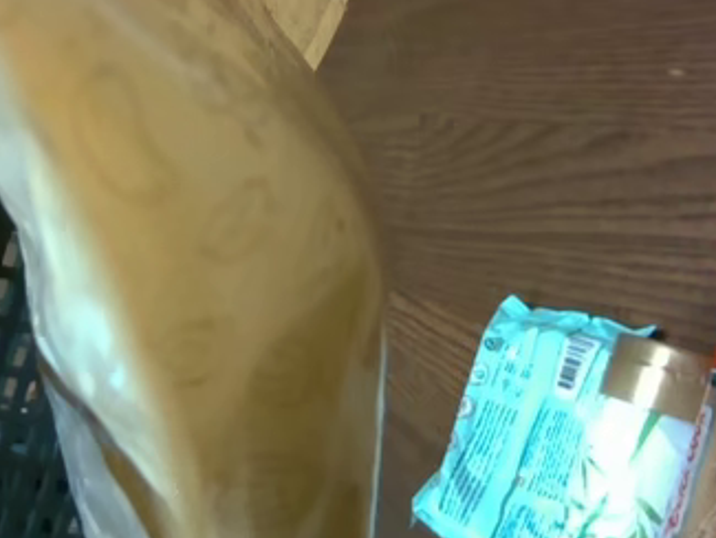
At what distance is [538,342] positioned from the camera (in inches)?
14.25

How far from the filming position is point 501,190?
1.481ft

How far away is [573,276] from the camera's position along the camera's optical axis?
38.8cm

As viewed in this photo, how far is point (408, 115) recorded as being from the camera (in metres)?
0.558

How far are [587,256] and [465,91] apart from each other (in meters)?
0.172

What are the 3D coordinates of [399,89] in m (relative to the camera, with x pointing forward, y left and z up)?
(0.578, -0.030, 0.139)

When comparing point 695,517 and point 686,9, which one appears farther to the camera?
point 686,9

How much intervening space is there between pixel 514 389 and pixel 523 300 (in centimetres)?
6.4

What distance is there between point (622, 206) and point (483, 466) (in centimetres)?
14.4

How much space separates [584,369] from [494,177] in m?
0.159

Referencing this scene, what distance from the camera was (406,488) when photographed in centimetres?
43.7

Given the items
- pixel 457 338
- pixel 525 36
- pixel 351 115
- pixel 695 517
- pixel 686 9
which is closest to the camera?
pixel 695 517

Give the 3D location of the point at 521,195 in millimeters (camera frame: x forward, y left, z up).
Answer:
(437, -91, 42)

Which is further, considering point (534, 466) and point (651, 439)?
point (534, 466)

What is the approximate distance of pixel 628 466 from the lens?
27.6 centimetres

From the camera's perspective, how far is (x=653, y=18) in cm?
39.9

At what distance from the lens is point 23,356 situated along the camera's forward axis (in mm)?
572
